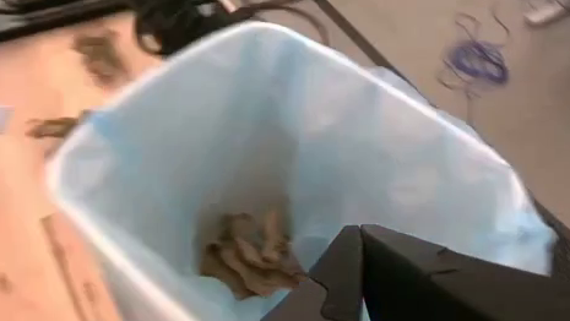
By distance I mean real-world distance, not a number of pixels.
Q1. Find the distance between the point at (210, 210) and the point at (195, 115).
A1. 10.7 centimetres.

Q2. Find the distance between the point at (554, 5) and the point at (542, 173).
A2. 130.1 centimetres.

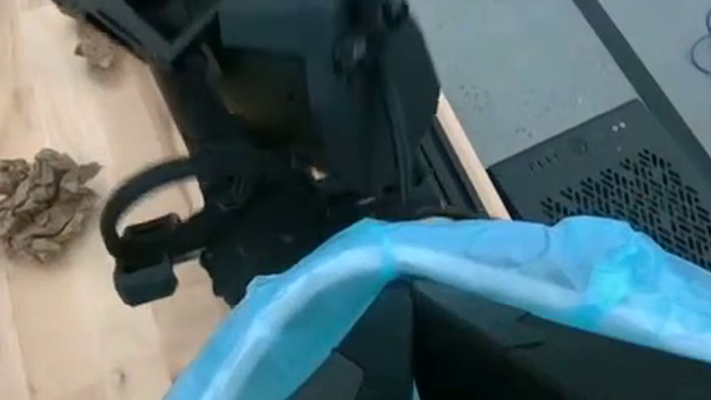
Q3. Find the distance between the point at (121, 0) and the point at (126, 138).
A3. 25.9 centimetres.

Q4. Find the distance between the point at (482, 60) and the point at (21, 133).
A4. 123.2 centimetres.

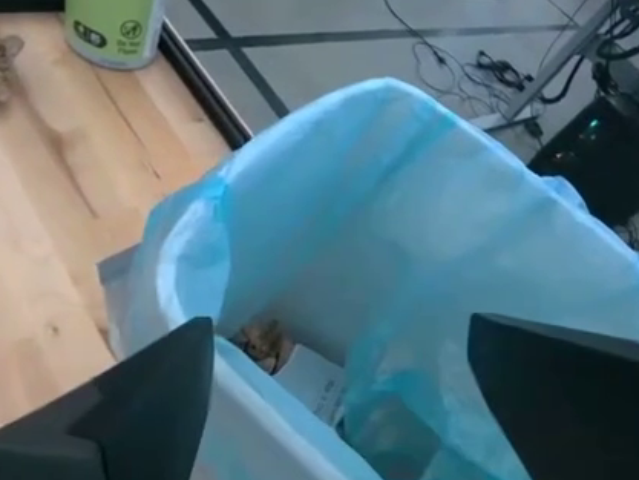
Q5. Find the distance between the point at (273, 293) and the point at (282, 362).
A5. 5.8 centimetres.

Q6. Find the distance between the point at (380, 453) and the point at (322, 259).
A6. 12.4 centimetres.

